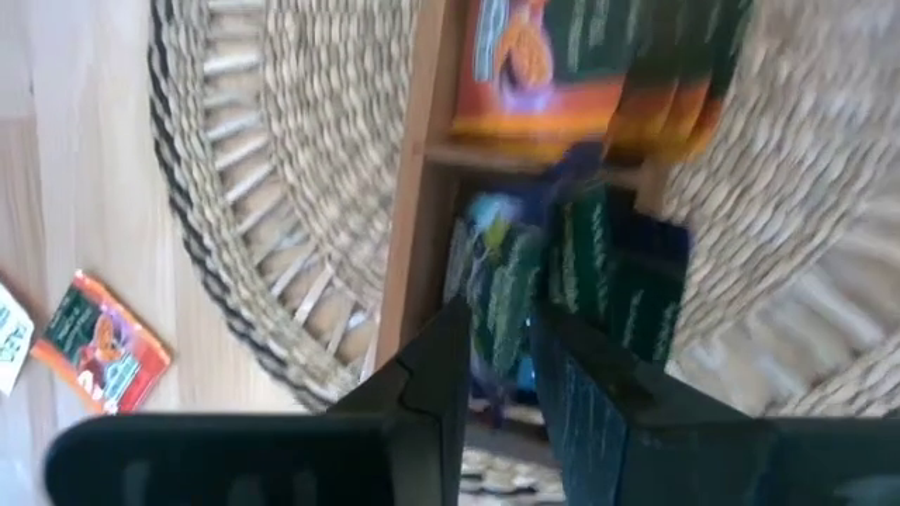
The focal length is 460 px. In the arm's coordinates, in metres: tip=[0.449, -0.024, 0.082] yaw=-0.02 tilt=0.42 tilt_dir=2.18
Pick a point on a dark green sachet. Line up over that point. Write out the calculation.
Dark green sachet: pixel (511, 288)
Where the gripper would land: (505, 321)
Offset right in the image ≈ 0.002 m
Offset up in the image ≈ 0.009 m
Image right, in the arm's axes = (cos(yaw), sin(yaw)) = (cos(-0.02), sin(-0.02)) = (1.000, -0.020)
Image up, in the arm's axes = (-sin(yaw), cos(yaw)) = (0.020, 1.000)
Move = offset right * image right + offset up * image up = 0.002 * (1.000, -0.020) + 0.009 * (0.020, 1.000) = (0.002, 0.009) m
New position = tip + move = (0.449, -0.024) + (0.002, 0.009) = (0.451, -0.015) m
Length of the move = sqrt(0.002^2 + 0.009^2) = 0.009 m
Already lined up (within 0.02 m)? 0.009 < 0.02, so yes
